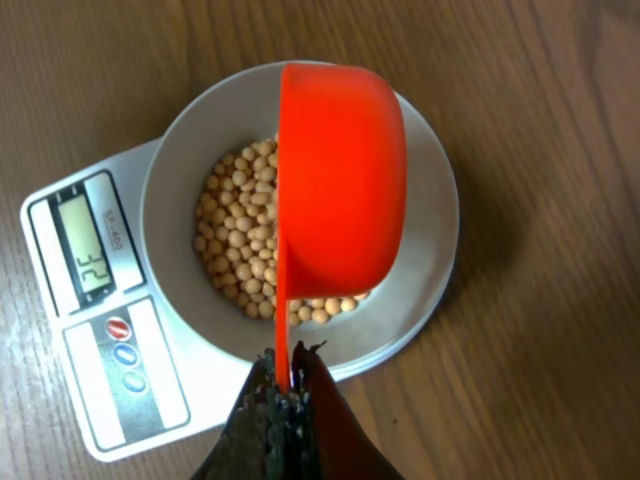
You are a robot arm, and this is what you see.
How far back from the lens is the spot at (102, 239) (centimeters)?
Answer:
22.1 cm
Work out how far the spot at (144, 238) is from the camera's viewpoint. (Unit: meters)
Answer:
0.156 m
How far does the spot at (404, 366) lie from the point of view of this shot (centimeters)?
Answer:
23.7 cm
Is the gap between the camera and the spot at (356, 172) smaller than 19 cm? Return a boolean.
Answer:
True
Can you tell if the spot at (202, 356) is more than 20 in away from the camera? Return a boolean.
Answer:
False
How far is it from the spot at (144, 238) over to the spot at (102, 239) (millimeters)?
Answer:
82 mm
